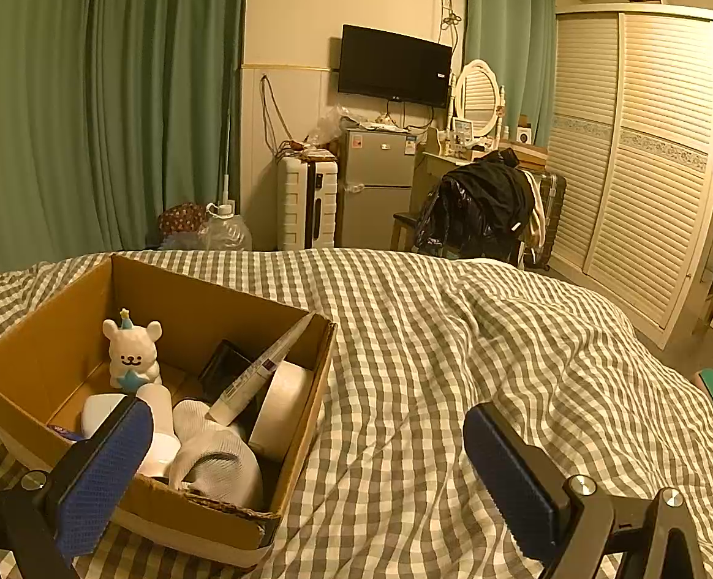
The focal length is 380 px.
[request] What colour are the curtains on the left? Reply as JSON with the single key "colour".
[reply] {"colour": "green"}
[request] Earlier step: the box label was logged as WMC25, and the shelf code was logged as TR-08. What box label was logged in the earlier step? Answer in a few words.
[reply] The label was WMC25.
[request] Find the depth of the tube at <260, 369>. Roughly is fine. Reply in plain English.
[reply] In this image, the depth of the tube at <260, 369> is roughly 0.3 m.
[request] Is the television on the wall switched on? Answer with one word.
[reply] No
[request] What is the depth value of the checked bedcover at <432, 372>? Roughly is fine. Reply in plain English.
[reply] The distance from the camera to the checked bedcover at <432, 372> is 0.4 m.
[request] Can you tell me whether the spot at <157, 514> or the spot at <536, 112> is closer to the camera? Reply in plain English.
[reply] In this photo, of the spot at <157, 514> and the spot at <536, 112>, the one closer to the camera is the spot at <157, 514>.
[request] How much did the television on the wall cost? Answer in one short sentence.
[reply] I can't tell the television's price from the photo.
